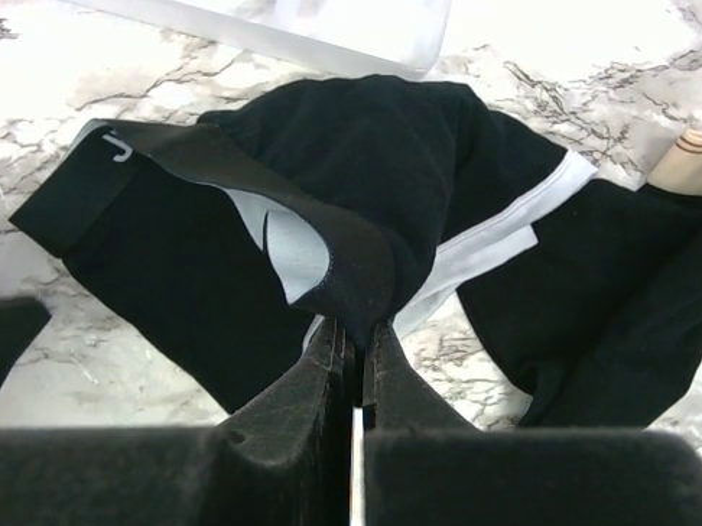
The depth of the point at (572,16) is 29.8 centimetres.
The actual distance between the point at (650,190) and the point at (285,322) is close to 21.4 centimetres.
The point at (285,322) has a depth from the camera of 31.2 centimetres.
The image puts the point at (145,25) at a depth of 29.7 centimetres.
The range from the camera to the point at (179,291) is 30.9 centimetres.
